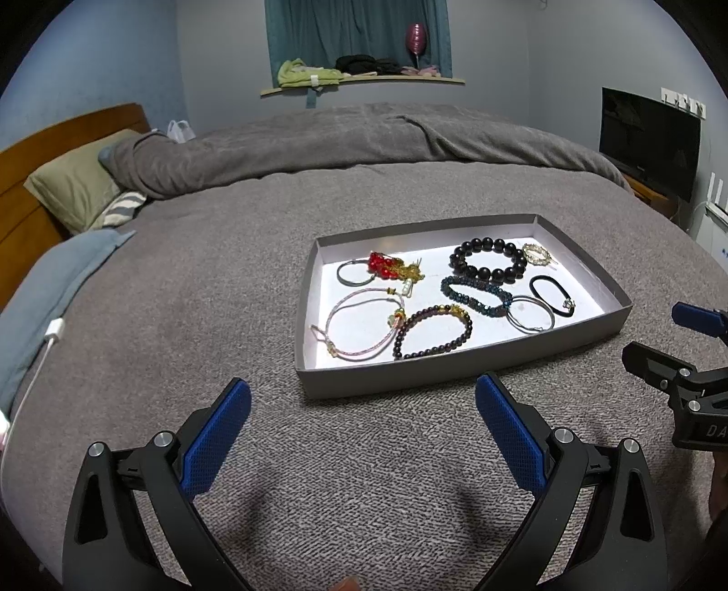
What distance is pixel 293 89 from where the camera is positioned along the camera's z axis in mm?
1649

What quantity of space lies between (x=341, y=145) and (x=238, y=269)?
50.1 centimetres

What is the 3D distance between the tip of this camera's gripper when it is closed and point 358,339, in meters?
0.101

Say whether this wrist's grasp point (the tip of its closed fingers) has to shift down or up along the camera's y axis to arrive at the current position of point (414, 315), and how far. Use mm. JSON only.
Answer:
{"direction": "up", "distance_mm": 23}

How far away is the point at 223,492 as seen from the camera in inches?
5.03

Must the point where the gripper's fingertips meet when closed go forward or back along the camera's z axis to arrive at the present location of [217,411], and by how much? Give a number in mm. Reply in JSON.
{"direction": "back", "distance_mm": 48}

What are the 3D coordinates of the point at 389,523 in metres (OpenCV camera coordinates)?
(0.013, 0.118, 0.113)

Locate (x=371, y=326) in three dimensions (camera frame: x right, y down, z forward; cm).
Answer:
(0.6, 2.2, 24.2)

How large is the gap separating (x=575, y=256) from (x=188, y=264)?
1.719ft

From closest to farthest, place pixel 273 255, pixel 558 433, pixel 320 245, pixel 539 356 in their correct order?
pixel 558 433
pixel 539 356
pixel 320 245
pixel 273 255

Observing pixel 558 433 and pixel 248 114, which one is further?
pixel 248 114

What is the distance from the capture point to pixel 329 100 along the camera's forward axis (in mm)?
1757

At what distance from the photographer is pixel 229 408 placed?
0.088m

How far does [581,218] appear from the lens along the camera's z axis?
1.235 feet

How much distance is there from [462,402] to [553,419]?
0.070 metres

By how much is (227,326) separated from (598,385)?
338 millimetres

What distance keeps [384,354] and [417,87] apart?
7.679 ft

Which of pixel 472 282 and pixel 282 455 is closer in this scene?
pixel 282 455

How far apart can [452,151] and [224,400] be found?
0.757m

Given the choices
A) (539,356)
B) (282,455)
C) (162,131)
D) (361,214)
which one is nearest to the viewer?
(282,455)

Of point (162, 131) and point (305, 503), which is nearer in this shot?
point (305, 503)

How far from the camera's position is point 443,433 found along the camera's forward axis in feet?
0.518

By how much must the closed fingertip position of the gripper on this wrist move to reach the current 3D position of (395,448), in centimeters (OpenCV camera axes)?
(1.9, 5.5, 2.4)

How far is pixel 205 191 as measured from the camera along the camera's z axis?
2.227 ft

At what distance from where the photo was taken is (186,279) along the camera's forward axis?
1.101ft

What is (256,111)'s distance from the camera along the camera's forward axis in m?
1.710

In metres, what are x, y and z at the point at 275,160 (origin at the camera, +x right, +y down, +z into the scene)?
(-0.242, -0.384, 0.670)
